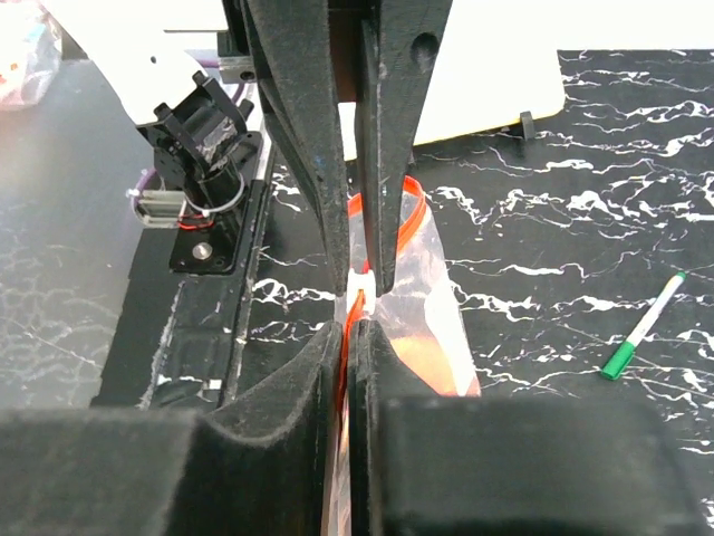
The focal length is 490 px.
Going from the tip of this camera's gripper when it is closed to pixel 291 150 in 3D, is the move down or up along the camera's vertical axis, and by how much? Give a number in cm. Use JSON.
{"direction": "up", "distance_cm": 6.1}

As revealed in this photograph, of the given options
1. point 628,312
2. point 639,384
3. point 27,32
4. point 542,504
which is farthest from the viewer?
point 27,32

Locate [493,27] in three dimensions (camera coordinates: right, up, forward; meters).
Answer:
(0.155, 0.272, 0.541)

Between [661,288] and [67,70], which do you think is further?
[67,70]

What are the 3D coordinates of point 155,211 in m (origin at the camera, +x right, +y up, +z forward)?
(-0.226, 0.063, 0.551)

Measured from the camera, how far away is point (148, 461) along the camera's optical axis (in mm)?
32

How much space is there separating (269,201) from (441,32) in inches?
17.24

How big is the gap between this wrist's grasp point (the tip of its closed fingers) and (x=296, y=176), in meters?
0.06

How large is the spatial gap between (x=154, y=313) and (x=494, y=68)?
453 mm

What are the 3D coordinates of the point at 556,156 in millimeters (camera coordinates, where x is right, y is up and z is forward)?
(232, 129, 555)

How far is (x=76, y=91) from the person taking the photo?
2.193 ft

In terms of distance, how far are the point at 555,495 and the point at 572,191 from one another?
0.56 m

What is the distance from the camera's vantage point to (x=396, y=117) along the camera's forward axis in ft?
0.46

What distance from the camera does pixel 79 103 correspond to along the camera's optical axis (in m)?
0.66

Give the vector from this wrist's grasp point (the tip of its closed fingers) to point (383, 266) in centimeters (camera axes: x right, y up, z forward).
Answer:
(1.2, 1.9, 1.3)

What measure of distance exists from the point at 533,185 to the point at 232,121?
1.075ft

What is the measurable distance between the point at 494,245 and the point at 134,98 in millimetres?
362

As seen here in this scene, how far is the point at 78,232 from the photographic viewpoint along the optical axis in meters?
0.55

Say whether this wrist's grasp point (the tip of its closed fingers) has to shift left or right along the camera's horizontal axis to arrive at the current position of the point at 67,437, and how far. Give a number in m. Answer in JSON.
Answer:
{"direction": "left", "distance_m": 0.016}

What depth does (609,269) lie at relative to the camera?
47.8cm

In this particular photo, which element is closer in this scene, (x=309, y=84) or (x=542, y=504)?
(x=542, y=504)

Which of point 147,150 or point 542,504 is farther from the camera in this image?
point 147,150

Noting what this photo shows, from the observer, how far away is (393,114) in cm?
14.0

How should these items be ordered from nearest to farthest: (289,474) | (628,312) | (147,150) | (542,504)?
(542,504) → (289,474) → (628,312) → (147,150)

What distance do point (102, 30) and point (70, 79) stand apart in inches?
14.63

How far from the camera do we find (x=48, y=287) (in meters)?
0.52

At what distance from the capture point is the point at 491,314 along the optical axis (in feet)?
1.52
